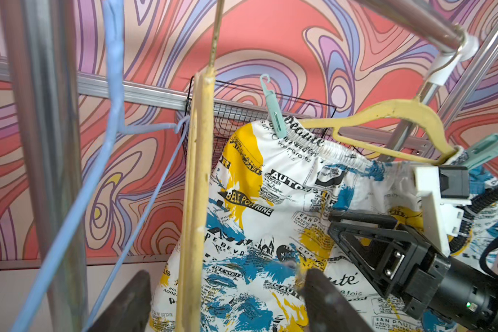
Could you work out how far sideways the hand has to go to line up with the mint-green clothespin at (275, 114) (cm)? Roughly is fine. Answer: About 6 centimetres to the right.
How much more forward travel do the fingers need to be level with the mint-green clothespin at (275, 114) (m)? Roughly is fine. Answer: Still 0.24 metres.
